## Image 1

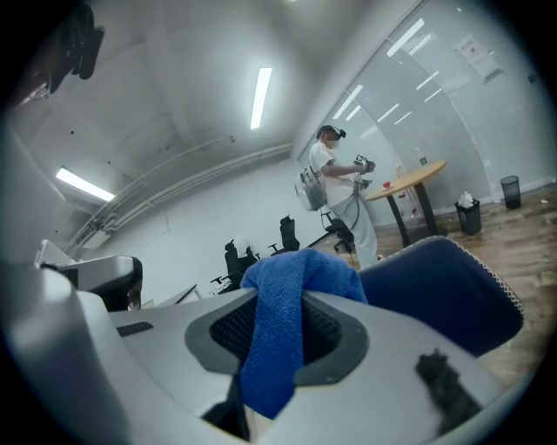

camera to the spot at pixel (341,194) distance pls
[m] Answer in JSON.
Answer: {"value_m": 1.00}
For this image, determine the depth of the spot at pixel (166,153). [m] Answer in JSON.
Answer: {"value_m": 2.33}
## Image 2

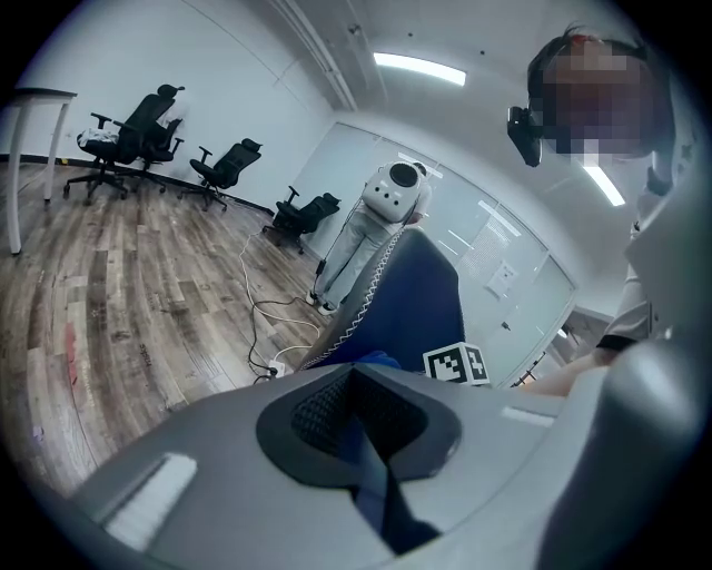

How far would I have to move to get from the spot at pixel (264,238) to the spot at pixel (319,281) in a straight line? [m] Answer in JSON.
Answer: {"value_m": 1.20}
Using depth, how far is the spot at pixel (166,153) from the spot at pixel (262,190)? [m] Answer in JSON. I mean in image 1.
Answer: {"value_m": 2.65}
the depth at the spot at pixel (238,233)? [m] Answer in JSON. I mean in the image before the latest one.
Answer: {"value_m": 3.07}
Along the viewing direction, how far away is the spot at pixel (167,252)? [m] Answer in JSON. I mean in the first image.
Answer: {"value_m": 2.55}
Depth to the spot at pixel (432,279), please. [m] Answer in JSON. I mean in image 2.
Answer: {"value_m": 0.33}
